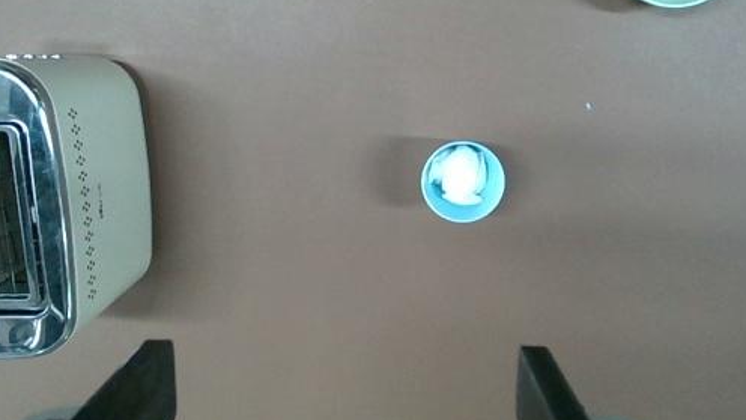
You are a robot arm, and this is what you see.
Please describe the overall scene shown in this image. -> The image presents a view of a plain brownish surface, with a cream and chrome toaster partly visible at the left edge. A small, round, light blue container holding something white stands right of centre, and part of a pale green object appears at the top edge. Two dark gripper fingers extend into the frame from the bottom.
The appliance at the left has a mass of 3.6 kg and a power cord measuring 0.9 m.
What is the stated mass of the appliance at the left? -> The stated mass of the appliance is 3.6 kg.
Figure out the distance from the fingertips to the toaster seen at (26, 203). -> 416 millimetres
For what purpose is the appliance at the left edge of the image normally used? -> Toasting bread
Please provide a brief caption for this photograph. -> Toaster and blue cup on a brown surface
